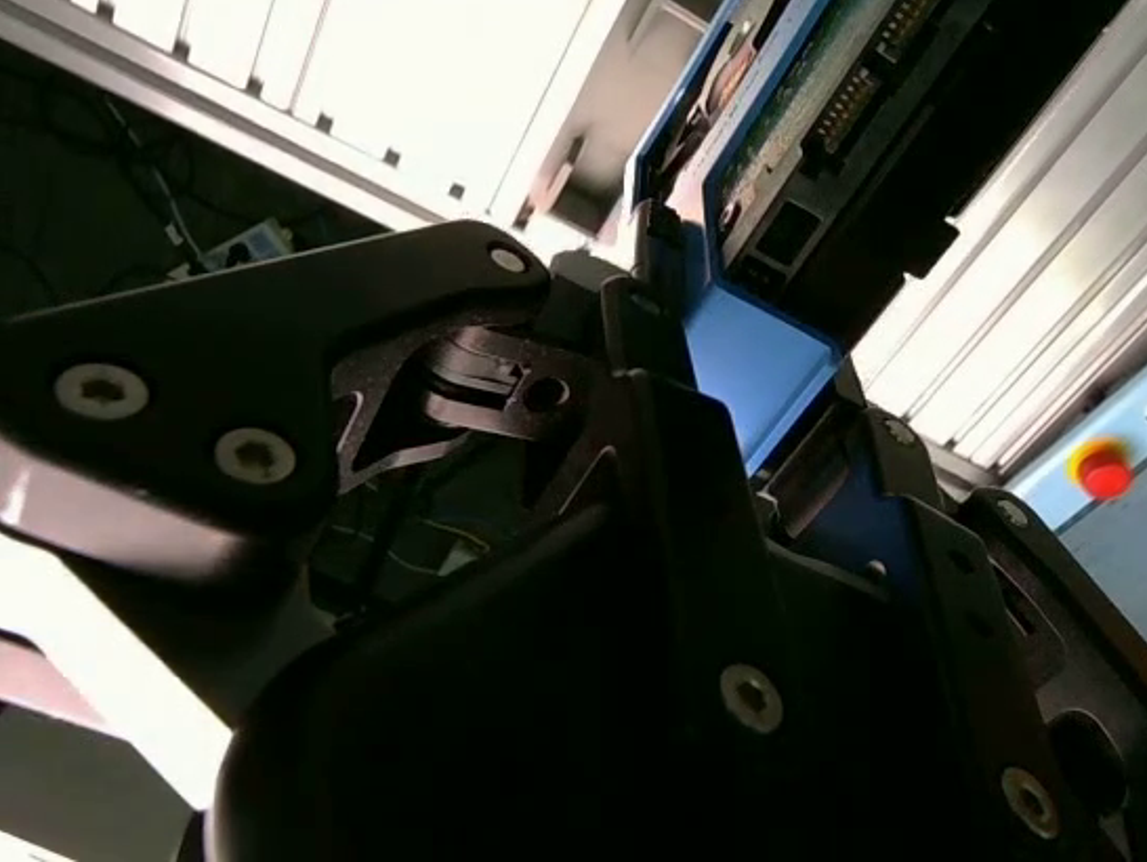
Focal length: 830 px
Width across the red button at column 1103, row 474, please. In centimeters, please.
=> 3.0
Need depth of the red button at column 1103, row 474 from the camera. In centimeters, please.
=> 50.5
